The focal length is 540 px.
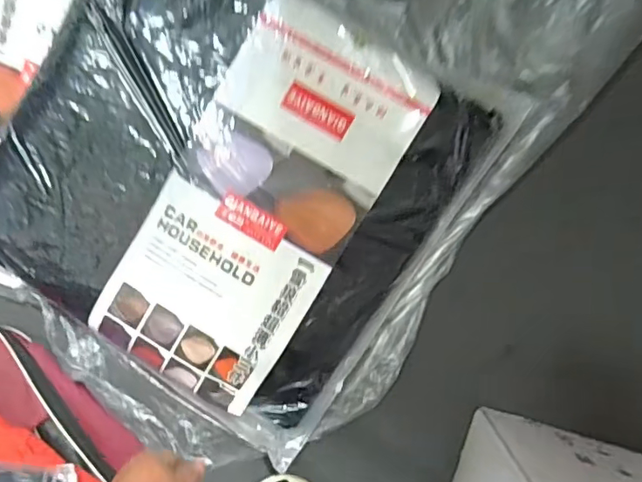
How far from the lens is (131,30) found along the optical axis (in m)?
0.62

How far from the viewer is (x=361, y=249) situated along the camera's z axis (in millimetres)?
667

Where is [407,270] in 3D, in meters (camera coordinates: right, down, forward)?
(0.102, 0.036, 0.695)

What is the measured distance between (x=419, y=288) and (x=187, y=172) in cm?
32.0

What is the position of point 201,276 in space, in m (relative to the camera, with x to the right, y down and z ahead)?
(-0.150, 0.043, 0.651)

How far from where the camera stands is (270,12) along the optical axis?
638 mm

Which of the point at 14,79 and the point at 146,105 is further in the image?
the point at 14,79

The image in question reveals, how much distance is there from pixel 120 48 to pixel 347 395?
0.52m

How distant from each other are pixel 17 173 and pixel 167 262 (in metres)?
0.22

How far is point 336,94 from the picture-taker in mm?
652

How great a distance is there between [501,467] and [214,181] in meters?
0.44

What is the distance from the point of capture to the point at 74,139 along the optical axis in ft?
2.09

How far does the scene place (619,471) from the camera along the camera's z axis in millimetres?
636

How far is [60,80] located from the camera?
636 mm

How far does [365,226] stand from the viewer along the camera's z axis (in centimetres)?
66.3

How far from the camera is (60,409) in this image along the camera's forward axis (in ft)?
2.14

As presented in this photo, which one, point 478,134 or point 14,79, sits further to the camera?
point 14,79

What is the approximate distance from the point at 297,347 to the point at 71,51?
0.46 metres

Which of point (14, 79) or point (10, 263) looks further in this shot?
point (14, 79)

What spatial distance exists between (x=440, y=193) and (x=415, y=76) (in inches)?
5.50

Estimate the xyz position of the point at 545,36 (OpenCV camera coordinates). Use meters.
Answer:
(0.244, -0.229, 0.648)
